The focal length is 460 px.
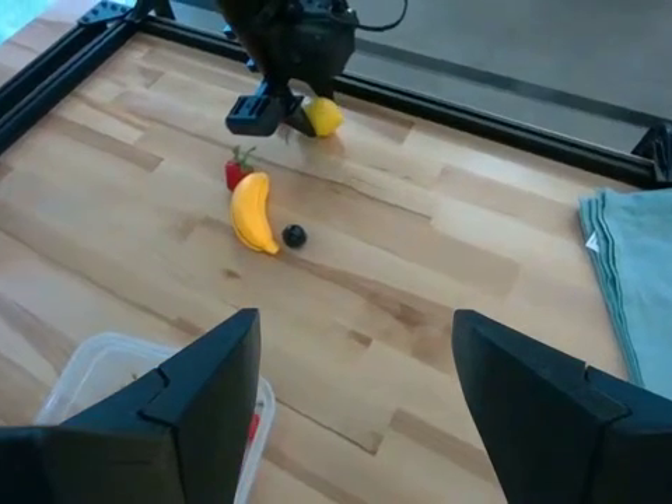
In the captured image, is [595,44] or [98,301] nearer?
[98,301]

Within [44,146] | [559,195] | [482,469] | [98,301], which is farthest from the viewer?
[44,146]

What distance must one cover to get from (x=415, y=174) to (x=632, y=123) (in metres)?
1.589

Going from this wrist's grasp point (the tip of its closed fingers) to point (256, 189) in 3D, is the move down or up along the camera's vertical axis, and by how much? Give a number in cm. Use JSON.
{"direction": "up", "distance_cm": 8.3}

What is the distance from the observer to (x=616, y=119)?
169.3cm

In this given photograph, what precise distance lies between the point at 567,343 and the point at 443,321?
0.108m

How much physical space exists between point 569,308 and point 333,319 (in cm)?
21.4

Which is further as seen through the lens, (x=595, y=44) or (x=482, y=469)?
(x=595, y=44)

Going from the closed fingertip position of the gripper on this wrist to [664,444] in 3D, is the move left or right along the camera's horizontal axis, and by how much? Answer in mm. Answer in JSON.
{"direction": "right", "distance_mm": 29}

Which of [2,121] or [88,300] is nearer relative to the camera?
[88,300]

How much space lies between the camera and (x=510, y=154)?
51.1 cm

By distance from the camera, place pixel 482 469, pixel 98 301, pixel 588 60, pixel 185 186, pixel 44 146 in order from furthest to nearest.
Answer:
pixel 588 60 > pixel 44 146 > pixel 185 186 > pixel 98 301 > pixel 482 469

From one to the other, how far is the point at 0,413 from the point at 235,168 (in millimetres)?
317

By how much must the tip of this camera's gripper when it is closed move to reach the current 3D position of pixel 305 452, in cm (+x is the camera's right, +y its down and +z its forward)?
(-3.3, 14.4, 25.9)

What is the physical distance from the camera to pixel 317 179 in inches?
20.09

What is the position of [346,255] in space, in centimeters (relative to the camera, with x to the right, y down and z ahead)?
(1.0, 0.3, 45.9)

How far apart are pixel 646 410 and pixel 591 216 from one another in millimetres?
442

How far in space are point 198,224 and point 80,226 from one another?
136mm

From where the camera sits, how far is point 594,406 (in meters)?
0.063

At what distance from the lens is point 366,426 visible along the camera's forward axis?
377 millimetres

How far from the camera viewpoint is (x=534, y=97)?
5.826 ft

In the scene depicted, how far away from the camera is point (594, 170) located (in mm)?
489

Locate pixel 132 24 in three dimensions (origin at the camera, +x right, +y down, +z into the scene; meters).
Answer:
(-0.301, -0.336, 0.661)

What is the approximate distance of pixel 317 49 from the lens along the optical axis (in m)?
0.426

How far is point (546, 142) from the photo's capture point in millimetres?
497

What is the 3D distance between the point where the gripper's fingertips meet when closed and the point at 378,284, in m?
0.333

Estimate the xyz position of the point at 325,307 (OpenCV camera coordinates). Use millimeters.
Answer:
(-10, 52, 432)
